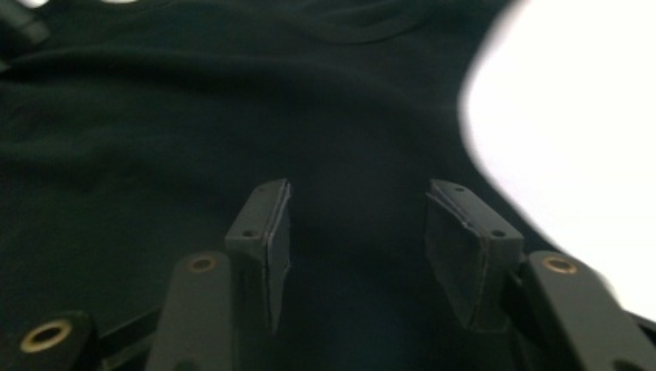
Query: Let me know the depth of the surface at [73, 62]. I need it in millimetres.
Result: 206
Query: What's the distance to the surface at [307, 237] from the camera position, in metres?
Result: 0.138
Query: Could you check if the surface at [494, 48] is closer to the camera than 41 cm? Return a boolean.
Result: True
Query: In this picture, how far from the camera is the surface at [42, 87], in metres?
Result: 0.201
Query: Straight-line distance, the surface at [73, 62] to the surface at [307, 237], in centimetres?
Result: 19.1
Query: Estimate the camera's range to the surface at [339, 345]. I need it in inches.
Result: 4.1
